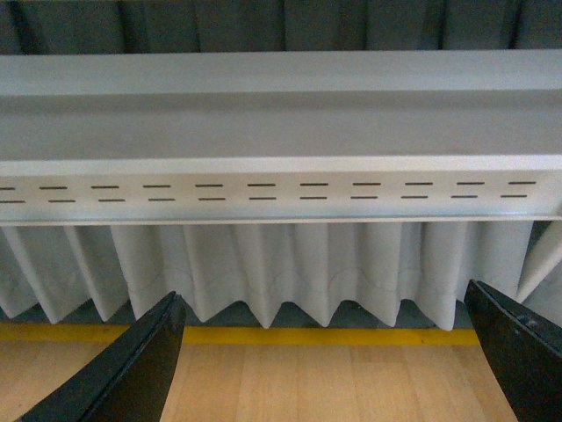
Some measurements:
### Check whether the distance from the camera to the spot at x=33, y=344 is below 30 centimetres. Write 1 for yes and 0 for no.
0

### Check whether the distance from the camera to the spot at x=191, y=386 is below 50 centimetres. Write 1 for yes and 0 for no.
0

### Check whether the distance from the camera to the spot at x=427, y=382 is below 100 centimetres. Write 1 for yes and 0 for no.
1

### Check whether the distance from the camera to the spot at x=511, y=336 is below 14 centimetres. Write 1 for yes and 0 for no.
1

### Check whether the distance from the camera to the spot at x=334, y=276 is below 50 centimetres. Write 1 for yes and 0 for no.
0

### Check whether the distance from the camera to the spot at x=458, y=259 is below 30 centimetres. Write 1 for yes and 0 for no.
0

